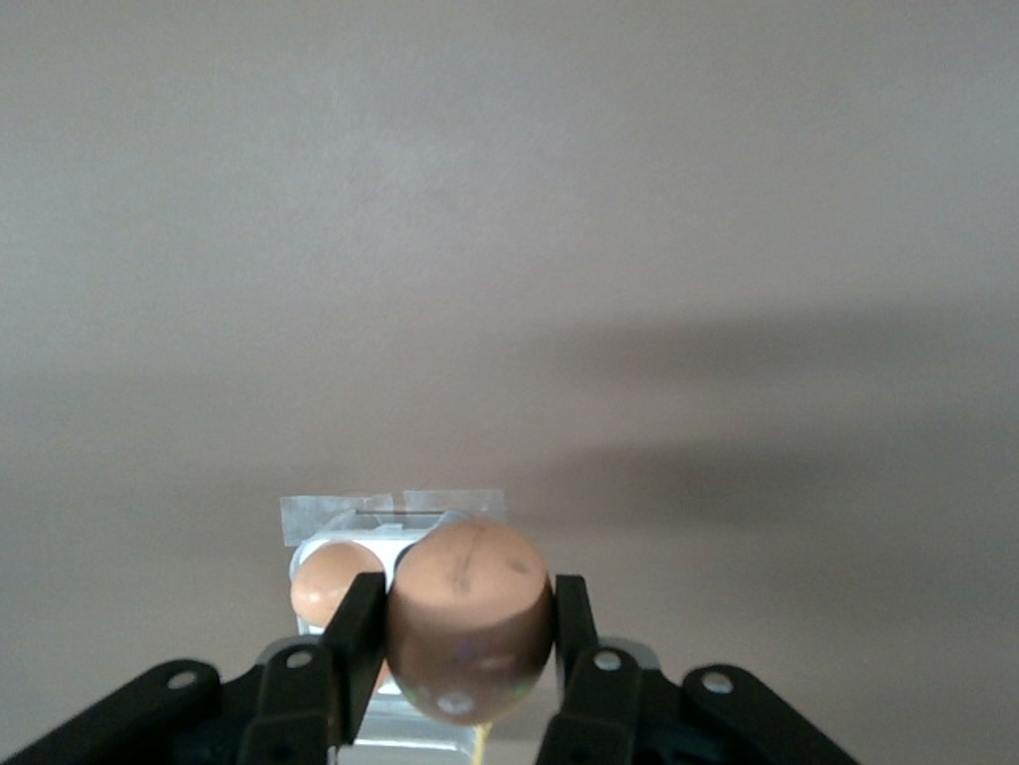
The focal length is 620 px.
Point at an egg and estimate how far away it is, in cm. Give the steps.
Pixel: (468, 606)
Opposite edges: (470, 518), (470, 724)
Apparent size = 724 - 518 = 206 px
Real size ≈ 4.8 cm
Depth = focal length * real size / apparent size = 620 * 4.8 / 206 = 14.4 cm
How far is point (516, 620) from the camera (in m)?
0.14
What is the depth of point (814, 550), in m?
0.32
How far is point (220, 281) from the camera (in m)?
0.32
